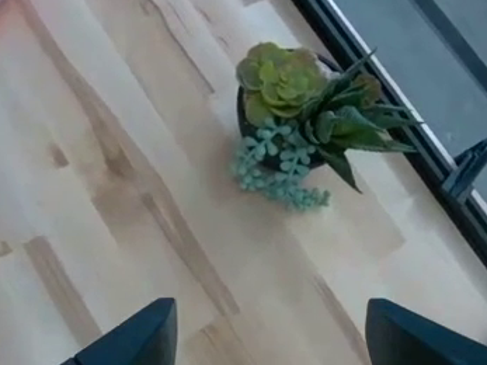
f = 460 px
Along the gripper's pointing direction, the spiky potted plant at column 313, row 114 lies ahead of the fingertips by 25 centimetres.
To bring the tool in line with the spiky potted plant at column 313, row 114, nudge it right.
